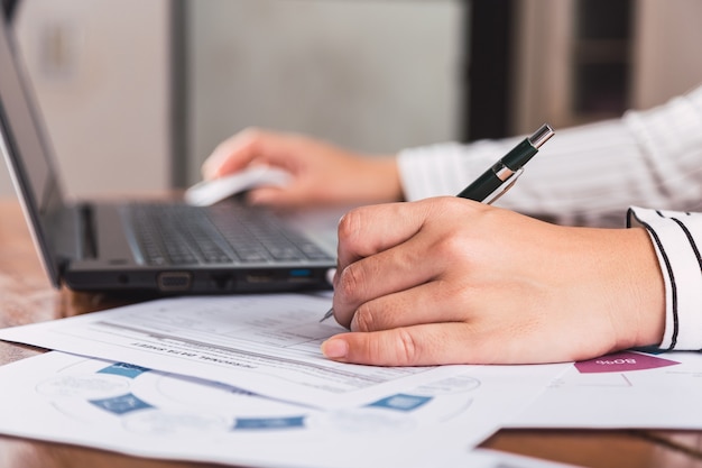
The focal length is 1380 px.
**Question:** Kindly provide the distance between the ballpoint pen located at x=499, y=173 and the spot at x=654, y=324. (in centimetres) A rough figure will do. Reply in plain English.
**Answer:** 9cm or so.

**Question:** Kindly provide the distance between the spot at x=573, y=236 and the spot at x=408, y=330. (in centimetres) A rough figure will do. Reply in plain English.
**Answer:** 8cm or so.

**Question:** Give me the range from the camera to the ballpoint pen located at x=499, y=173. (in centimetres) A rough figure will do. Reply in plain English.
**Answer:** Approximately 58cm.

